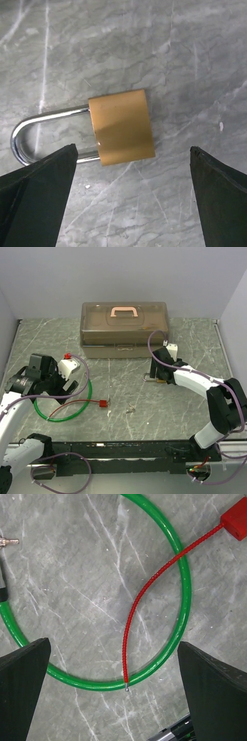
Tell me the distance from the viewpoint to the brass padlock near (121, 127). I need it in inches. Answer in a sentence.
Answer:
I'd estimate 7.0 inches.
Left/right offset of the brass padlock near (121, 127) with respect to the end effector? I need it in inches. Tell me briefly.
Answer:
Roughly 0.4 inches left.
